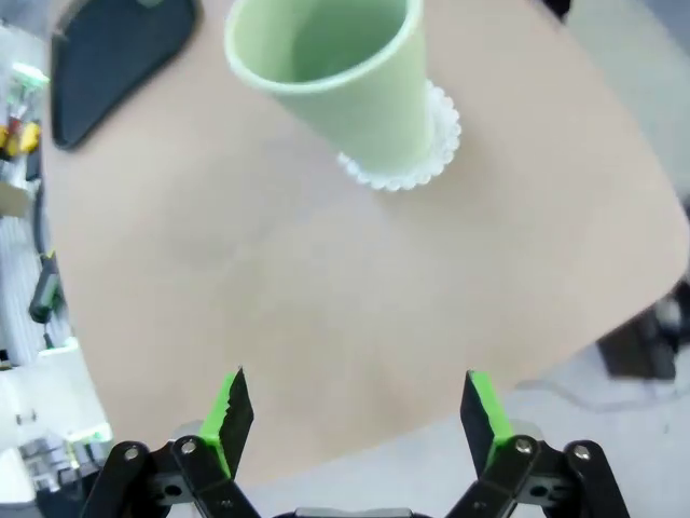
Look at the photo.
Operator: Between pixel (160, 50) and the cup @ (345, 76), what's closest to the camera?
Robot: The cup @ (345, 76)
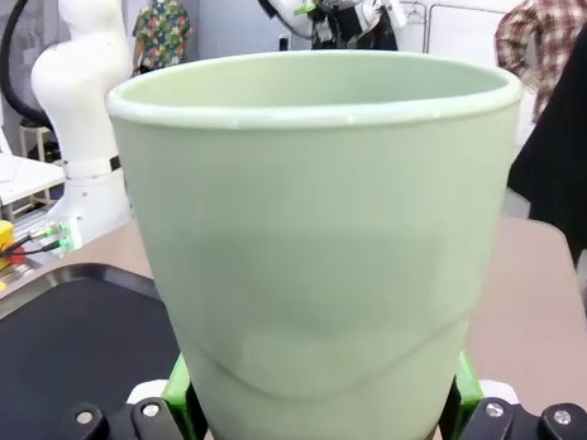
Operator: Between pixel (448, 240) and pixel (586, 55), what's closest to the camera?
Robot: Pixel (448, 240)
